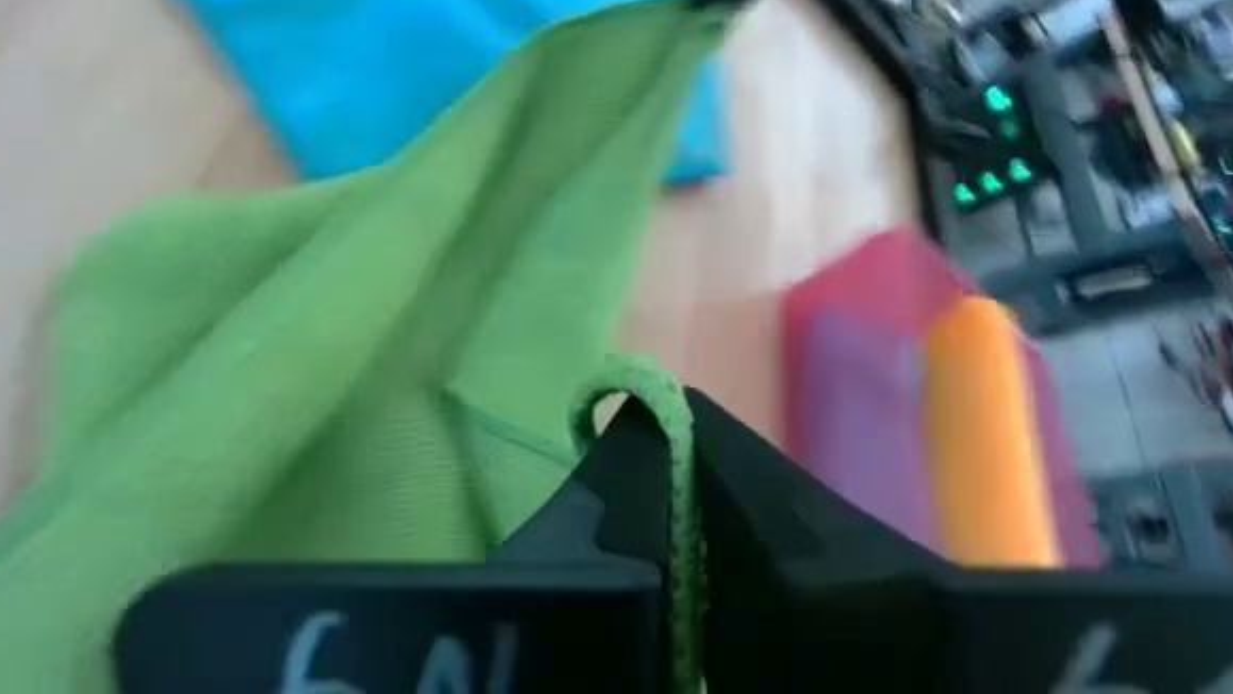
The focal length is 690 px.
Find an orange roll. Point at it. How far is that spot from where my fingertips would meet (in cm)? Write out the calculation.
Where the fingertips would meet: at (655, 428), depth ≈ 10.9 cm
Orange roll: at (989, 435), depth ≈ 31.5 cm
Ahead = object depth - fingertip depth = 31.5 - 10.9 = 20.6 cm
Right of the fingertips ≈ 17.3 cm
Down from the fingertips ≈ 3.9 cm
Distance = √(ahead² + right² + down²) = √(20.6² + 17.3² + 3.9²) = 27.2 cm
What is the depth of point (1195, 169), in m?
2.58
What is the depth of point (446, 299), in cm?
20.0
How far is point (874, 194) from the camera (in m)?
0.48
